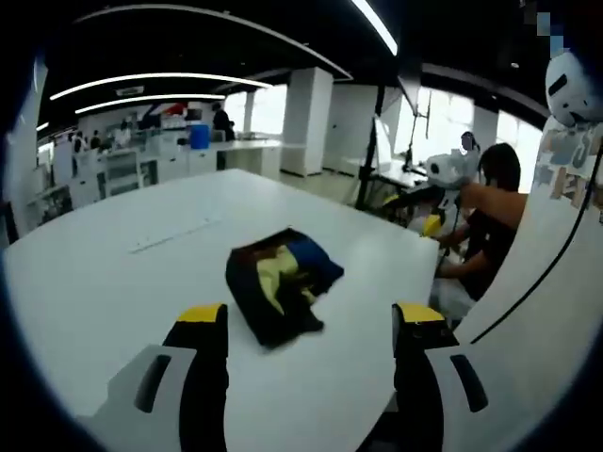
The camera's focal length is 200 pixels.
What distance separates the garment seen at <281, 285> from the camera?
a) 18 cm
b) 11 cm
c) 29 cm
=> c
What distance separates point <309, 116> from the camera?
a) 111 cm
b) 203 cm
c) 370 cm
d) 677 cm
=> c
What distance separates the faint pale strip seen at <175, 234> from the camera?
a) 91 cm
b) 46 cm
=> b
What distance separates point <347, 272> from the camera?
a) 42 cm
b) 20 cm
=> a
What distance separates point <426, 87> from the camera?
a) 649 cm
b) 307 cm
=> b
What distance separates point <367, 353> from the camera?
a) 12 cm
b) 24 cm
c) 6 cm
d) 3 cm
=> b
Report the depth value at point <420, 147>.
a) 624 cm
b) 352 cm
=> b
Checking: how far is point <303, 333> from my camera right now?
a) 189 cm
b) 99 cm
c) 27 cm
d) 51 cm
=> c
